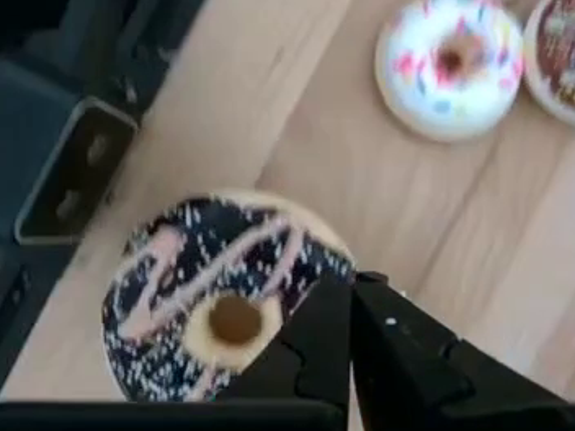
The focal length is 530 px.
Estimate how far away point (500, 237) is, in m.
0.183
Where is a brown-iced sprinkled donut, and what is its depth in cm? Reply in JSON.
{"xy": [226, 262], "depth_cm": 15.1}
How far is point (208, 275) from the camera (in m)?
0.151
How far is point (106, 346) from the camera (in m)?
0.151
